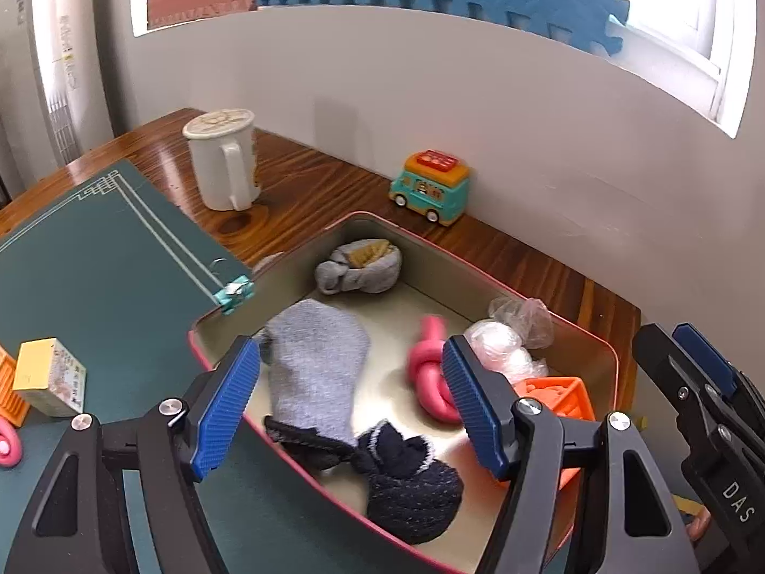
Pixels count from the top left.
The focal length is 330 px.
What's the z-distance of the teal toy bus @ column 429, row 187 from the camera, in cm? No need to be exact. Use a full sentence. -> The teal toy bus @ column 429, row 187 is at a depth of 35 cm.
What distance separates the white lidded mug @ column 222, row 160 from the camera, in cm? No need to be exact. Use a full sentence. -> The camera is separated from the white lidded mug @ column 222, row 160 by 32 cm.
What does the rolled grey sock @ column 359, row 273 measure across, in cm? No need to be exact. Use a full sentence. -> In reality, the rolled grey sock @ column 359, row 273 is 4 cm wide.
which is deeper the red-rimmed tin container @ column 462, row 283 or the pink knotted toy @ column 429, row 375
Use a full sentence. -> Of the red-rimmed tin container @ column 462, row 283 and the pink knotted toy @ column 429, row 375, the one with the larger depth is the red-rimmed tin container.
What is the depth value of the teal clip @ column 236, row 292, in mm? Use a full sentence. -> The estimated depth of the teal clip @ column 236, row 292 from the camera is 200 mm.
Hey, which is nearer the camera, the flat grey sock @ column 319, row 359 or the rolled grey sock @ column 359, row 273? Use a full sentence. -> Out of the flat grey sock @ column 319, row 359 and the rolled grey sock @ column 359, row 273, closest to the camera is the flat grey sock.
